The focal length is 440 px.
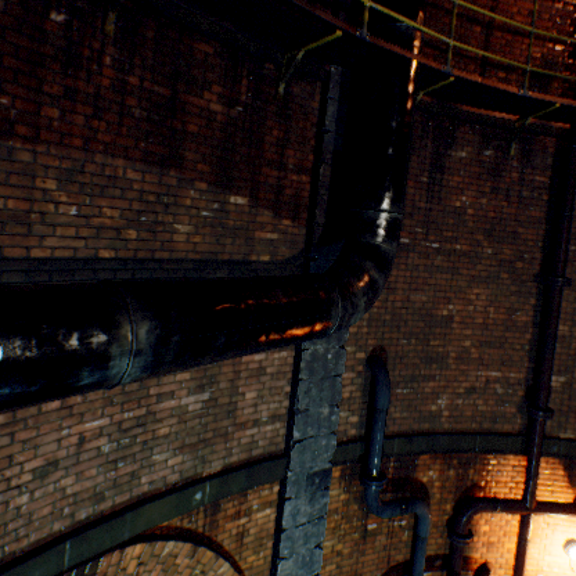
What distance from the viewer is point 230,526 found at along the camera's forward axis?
576cm

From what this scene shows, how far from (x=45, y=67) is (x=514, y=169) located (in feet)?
19.6

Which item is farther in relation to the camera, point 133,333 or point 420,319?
point 420,319

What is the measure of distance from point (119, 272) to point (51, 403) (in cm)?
120

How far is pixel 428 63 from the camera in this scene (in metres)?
4.49

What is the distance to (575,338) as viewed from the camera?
6.58 m

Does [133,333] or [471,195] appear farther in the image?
[471,195]

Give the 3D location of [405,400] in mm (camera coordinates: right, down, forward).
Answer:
(1776, 1655, 6591)

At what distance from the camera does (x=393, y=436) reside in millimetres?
6563

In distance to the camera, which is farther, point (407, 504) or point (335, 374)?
point (407, 504)

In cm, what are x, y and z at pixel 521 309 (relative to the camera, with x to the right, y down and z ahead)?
(368, 33, 658)

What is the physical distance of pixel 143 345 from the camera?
8.82 ft

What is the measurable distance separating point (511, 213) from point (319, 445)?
14.4 ft

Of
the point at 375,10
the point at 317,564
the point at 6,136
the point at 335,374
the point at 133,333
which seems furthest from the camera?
the point at 317,564

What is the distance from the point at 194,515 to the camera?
544 cm

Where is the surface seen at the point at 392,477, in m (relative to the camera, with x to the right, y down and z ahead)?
(1.61, 2.79, 6.75)

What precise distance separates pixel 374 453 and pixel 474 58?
18.9ft

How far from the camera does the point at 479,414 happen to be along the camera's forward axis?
22.4 feet

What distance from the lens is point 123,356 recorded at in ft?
8.63

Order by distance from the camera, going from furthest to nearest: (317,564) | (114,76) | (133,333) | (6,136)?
(317,564)
(114,76)
(6,136)
(133,333)

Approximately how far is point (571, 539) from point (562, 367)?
9.22 feet

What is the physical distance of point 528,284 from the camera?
6.52 meters

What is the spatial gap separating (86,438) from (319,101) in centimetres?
432
